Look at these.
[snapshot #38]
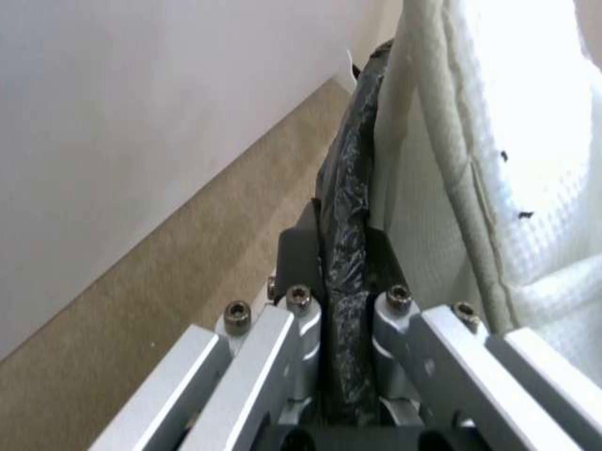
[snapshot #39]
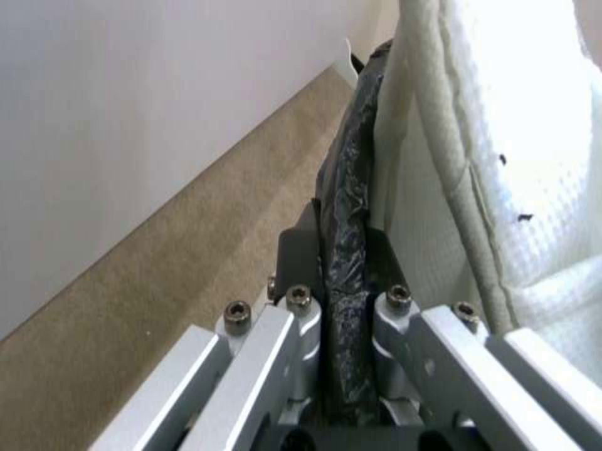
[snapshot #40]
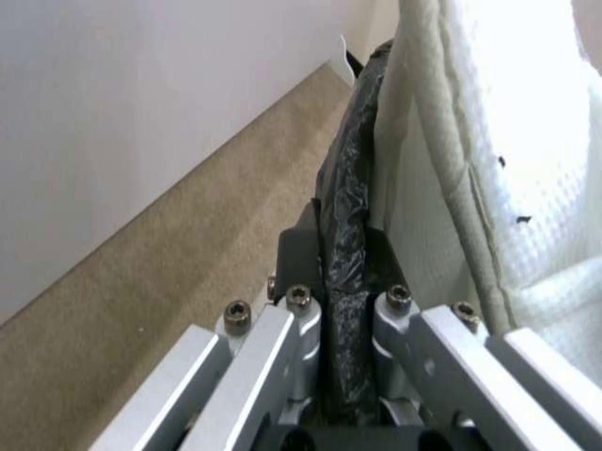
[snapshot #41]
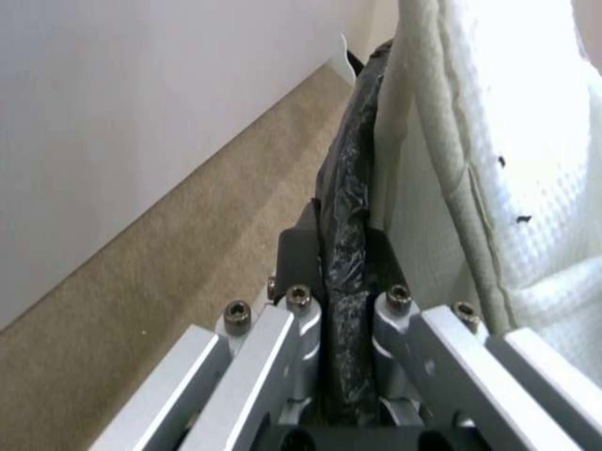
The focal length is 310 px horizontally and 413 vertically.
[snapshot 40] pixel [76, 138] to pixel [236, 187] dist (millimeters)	369
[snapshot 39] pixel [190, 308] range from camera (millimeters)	513
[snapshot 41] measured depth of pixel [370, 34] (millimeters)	1282
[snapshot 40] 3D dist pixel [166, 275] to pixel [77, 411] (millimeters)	180
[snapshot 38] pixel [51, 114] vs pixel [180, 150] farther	pixel [180, 150]
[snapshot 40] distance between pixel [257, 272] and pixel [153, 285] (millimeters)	187
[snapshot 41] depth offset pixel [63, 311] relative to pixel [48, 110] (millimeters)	138
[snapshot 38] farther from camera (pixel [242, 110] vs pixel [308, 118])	pixel [308, 118]
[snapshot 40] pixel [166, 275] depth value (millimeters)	506
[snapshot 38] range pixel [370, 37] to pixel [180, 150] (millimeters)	1062
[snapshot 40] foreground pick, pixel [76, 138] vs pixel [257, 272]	pixel [76, 138]
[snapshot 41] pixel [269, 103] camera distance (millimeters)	847
